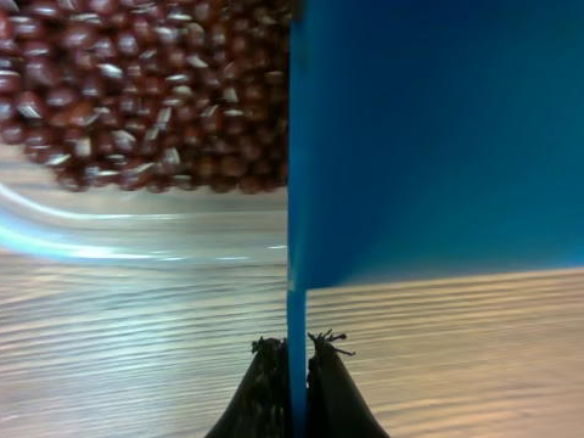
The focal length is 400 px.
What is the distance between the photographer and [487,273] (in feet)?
0.69

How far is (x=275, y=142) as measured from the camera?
125 mm

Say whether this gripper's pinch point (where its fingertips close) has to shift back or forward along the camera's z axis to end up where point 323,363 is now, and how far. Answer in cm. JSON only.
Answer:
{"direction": "back", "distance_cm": 1.7}

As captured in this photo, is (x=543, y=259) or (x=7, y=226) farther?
(x=543, y=259)

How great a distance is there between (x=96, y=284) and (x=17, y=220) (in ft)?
0.13

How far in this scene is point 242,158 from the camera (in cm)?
12.2

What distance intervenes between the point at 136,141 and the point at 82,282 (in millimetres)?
94

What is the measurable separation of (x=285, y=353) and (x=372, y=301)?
0.435ft

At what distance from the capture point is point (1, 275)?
0.554 feet

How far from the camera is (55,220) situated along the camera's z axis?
16.4 cm

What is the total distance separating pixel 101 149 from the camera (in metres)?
0.11

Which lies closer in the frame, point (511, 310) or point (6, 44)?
point (6, 44)

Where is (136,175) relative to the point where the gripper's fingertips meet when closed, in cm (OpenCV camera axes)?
(-4.8, -4.7, 2.0)

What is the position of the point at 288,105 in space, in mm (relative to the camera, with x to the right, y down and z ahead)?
(-1, -36, 126)

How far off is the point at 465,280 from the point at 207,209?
0.465 feet

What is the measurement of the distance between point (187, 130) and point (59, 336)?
12.9 cm

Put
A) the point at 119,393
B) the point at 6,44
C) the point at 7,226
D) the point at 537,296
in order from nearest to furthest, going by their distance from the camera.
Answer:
the point at 6,44
the point at 7,226
the point at 119,393
the point at 537,296

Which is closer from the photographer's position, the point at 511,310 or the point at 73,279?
the point at 73,279

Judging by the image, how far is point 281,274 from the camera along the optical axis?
191mm

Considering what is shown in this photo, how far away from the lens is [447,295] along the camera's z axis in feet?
0.70

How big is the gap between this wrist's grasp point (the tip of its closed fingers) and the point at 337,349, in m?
0.13

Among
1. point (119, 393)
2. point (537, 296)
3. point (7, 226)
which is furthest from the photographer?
point (537, 296)

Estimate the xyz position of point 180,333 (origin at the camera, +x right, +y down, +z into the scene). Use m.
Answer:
(-0.054, 0.056, 0.195)

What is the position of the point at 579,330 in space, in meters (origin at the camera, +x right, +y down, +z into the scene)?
(0.186, 0.072, 0.244)

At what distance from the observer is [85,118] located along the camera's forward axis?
0.353ft

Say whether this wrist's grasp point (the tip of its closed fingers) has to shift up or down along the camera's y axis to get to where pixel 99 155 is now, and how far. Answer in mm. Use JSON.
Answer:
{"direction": "up", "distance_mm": 52}
